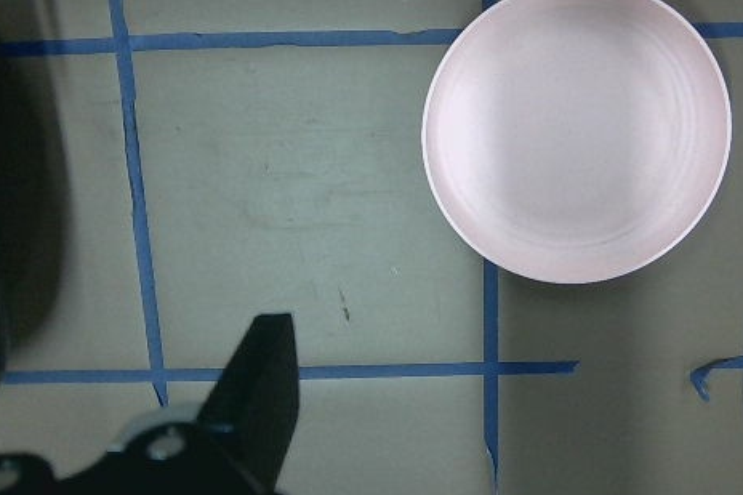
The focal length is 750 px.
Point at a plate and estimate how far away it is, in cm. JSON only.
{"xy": [575, 125], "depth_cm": 49.3}
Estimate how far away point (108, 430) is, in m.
0.540
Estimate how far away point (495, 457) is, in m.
0.549
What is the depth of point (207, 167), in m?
0.499
